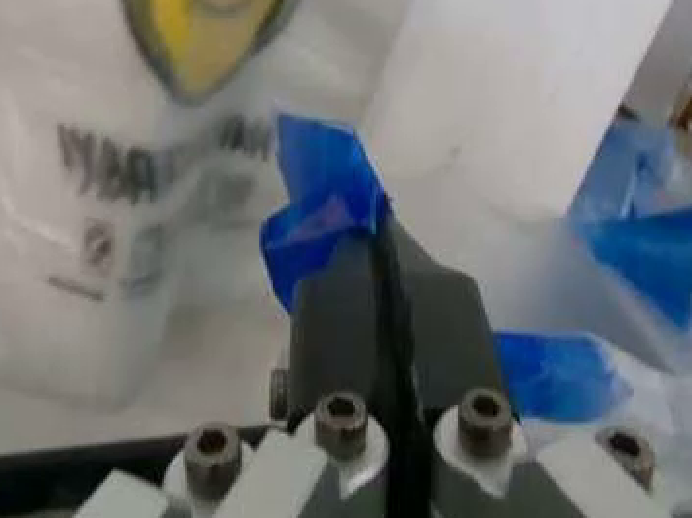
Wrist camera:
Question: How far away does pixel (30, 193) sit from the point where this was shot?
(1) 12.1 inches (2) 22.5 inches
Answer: (1) 12.1 inches

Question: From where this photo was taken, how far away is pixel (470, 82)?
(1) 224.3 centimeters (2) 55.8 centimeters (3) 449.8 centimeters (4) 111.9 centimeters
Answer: (2) 55.8 centimeters

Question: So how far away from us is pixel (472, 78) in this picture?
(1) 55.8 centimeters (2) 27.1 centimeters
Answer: (1) 55.8 centimeters

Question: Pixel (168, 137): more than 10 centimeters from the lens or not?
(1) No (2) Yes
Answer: (2) Yes

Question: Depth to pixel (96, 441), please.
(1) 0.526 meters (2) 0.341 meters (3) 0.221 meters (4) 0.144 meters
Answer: (1) 0.526 meters

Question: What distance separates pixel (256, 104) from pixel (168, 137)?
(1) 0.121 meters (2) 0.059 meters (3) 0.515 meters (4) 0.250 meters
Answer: (1) 0.121 meters

